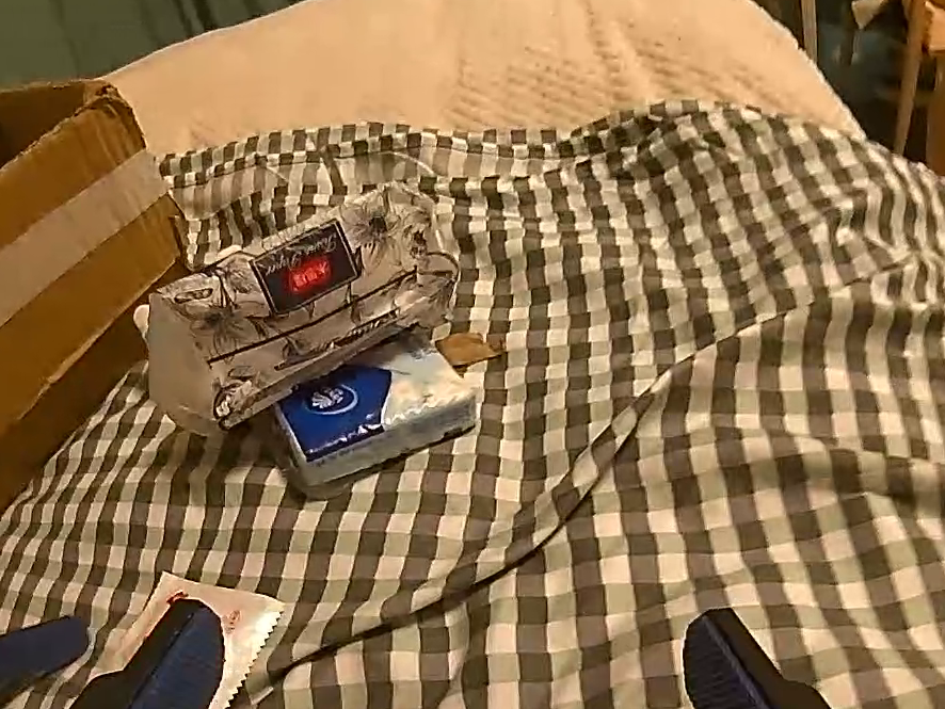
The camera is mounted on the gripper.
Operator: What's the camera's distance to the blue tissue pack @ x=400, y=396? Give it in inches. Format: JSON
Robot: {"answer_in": 10}
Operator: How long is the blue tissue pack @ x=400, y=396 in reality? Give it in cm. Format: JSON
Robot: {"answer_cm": 7}
